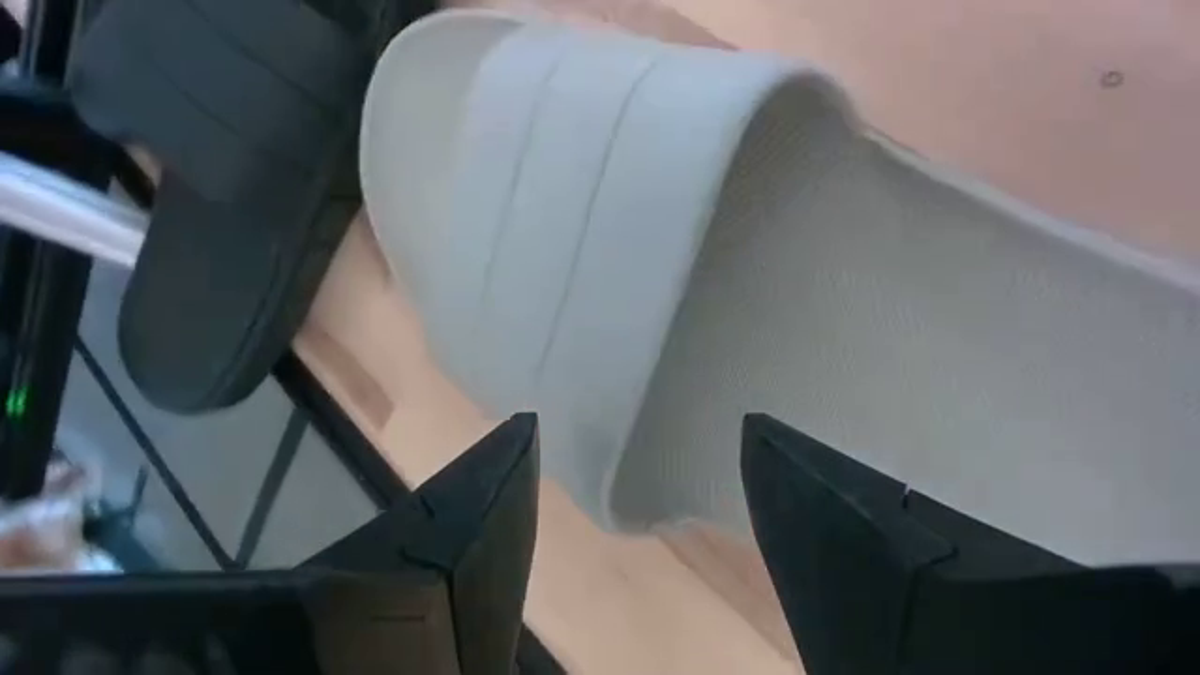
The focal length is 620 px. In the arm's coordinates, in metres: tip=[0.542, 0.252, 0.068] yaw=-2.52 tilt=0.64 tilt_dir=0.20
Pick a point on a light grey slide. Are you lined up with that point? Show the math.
Light grey slide: at (859, 302)
Where the gripper would land if lowered straight down: (767, 386)
Error right in the image ≈ 0.020 m
Error up in the image ≈ 0.021 m
Image right, in the arm's axes = (cos(yaw), sin(yaw)) = (cos(-2.52), sin(-2.52)) = (-0.813, -0.582)
Image up, in the arm's axes = (-sin(yaw), cos(yaw)) = (0.582, -0.813)
Move = error right × image right + error up × image up = 0.020 × (-0.813, -0.582) + 0.021 × (0.582, -0.813) = (-0.004, -0.029) m
Target = tip + move = (0.542, 0.252) + (-0.004, -0.029) = (0.538, 0.223) m
Distance to move = √((-0.004)² + (-0.029)²) = 0.029 m
Lined up (within 0.02 m)? 0.029 ≥ 0.02, so no
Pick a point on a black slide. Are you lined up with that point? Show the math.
Black slide: at (214, 81)
Where the gripper would land if lowered straight down: (767, 386)
Error right in the image ≈ -0.182 m
Error up in the image ≈ 0.094 m
Image right, in the arm's axes = (cos(yaw), sin(yaw)) = (cos(-2.52), sin(-2.52)) = (-0.813, -0.582)
Image up, in the arm's axes = (-sin(yaw), cos(yaw)) = (0.582, -0.813)
Move = error right × image right + error up × image up = -0.182 × (-0.813, -0.582) + 0.094 × (0.582, -0.813) = (0.203, 0.030) m
Target = tip + move = (0.542, 0.252) + (0.203, 0.030) = (0.745, 0.282) m
Distance to move = √(0.203² + 0.030²) = 0.205 m
Lined up (within 0.02 m)? 0.205 ≥ 0.02, so no
